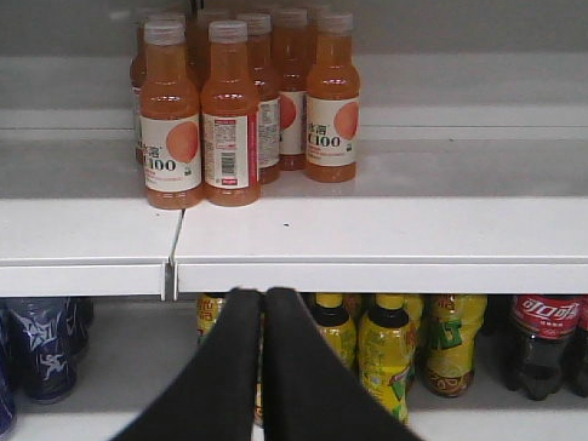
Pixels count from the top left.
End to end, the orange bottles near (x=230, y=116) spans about 20.0 centimeters.
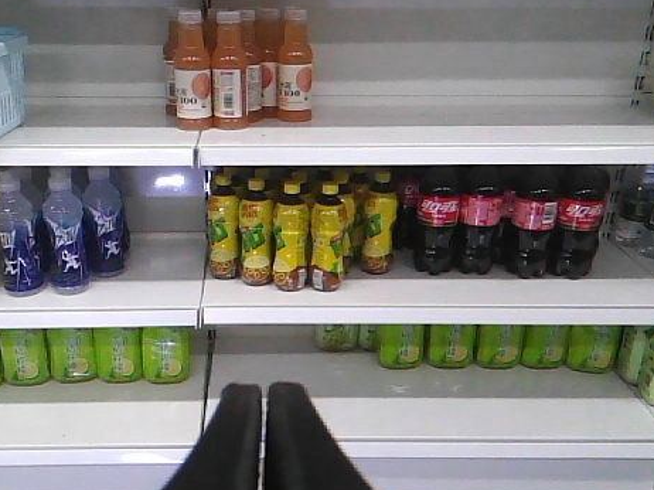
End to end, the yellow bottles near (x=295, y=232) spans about 20.9 centimeters.
